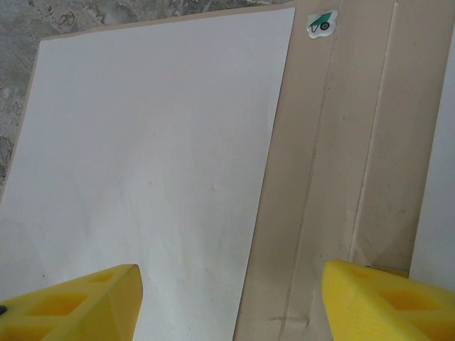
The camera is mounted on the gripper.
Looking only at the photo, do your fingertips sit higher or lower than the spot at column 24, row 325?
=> higher
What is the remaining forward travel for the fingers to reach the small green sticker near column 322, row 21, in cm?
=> approx. 6.3 centimetres
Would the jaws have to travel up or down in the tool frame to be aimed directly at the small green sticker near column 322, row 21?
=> up
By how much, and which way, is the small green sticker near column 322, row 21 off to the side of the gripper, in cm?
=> right 3.9 centimetres
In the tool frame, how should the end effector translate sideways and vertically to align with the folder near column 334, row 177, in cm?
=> right 4.0 centimetres, then up 2.3 centimetres
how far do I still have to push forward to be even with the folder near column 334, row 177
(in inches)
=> approx. 1.1 inches
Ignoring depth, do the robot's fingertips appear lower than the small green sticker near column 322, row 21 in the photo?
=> yes
